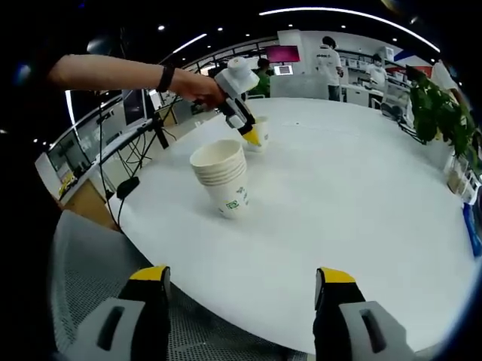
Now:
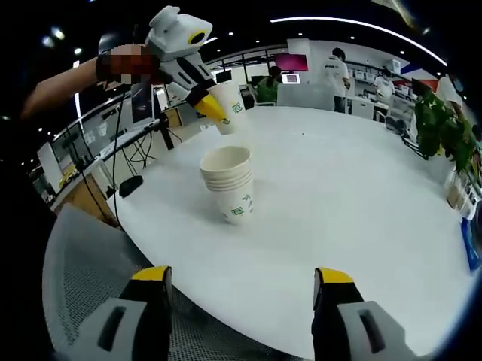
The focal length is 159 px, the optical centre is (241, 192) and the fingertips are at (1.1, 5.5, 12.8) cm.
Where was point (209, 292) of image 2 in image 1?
[210, 289]
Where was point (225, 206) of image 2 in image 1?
[220, 200]
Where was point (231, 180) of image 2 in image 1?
[223, 173]
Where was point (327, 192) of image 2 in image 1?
[325, 181]
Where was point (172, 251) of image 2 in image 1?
[171, 248]
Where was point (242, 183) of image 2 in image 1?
[235, 176]
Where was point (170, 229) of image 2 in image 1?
[168, 227]
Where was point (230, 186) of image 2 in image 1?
[222, 179]
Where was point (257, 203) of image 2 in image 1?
[254, 196]
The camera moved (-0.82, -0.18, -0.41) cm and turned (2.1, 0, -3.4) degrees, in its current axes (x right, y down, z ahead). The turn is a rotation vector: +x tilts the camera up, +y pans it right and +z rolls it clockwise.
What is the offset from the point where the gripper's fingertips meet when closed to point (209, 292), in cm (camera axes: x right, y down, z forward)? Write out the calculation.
Match in image 1: (210, 289)
Lens distortion: too large to triangulate
Estimated depth: about 18.3 cm
Right of the camera: about -4.4 cm
Down from the camera: about 13.9 cm
Offset = (right, down, depth) - fingertips = (-4.4, 13.9, 18.3) - (1.1, 5.5, 12.8) = (-5.5, 8.4, 5.5) cm
If I closed now, would that point be between the fingertips? no
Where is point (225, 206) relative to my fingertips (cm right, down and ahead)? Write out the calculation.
Match in image 1: (220, 200)
Lens distortion: small
Corrected for the turn = (220, 200) rotated by (-2.1, 0, 3.4) degrees = (219, 205)
Disparity in x = 219 - 225 = -6 px, too small to triangulate
Estimated depth: about 23.9 cm
Right of the camera = (x - centre x) * depth / focal length = (225 - 241) * 23.9 / 159 = -2.4 cm
Down from the camera = (y - centre y) * depth / focal length = (206 - 192) * 23.9 / 159 = 2.1 cm
Offset = (right, down, depth) - fingertips = (-2.4, 2.1, 23.9) - (1.1, 5.5, 12.8) = (-3.5, -3.4, 11.1) cm
If I closed now, would that point be between the fingertips? no
